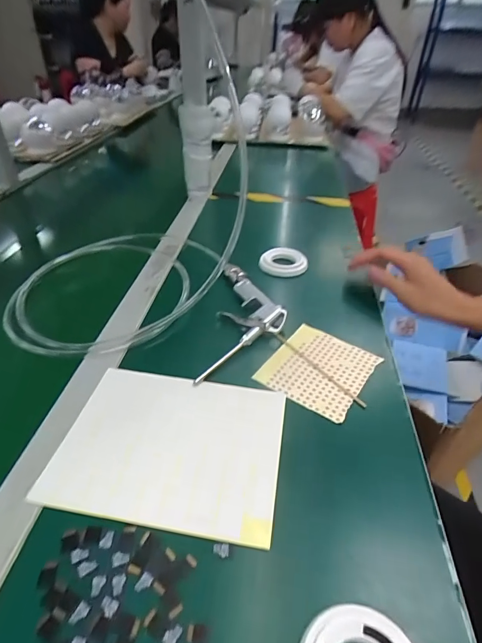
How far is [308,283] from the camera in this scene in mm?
864

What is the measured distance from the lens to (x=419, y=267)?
0.50 metres

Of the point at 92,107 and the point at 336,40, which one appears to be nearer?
the point at 92,107

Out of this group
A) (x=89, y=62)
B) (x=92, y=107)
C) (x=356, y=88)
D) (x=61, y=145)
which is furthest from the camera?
(x=89, y=62)

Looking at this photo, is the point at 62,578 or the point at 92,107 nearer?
the point at 62,578

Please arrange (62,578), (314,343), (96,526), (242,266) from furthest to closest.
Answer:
1. (242,266)
2. (314,343)
3. (96,526)
4. (62,578)

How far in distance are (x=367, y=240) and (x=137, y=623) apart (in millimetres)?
2311

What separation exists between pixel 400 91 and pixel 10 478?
6.431 feet

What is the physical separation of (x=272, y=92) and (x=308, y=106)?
694 mm

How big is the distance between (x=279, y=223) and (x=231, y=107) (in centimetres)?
78.9

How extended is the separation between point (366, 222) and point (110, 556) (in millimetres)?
2142

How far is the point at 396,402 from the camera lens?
0.76 metres

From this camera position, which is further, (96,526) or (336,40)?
(336,40)

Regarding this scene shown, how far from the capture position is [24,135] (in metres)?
1.01

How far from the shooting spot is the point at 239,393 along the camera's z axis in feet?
1.28

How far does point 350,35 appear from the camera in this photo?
155.1 cm

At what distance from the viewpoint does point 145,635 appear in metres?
0.23

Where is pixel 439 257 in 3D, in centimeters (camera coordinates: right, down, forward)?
(54.7, -17.5, 104.8)

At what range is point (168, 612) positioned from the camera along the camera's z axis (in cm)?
23.8

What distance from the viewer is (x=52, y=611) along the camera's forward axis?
0.24m

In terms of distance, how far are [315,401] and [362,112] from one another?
1.66 meters

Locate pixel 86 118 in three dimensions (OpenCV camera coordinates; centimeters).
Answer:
(-51.4, -67.6, 126.8)

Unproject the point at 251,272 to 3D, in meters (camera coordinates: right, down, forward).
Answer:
(0.024, -0.111, 0.852)
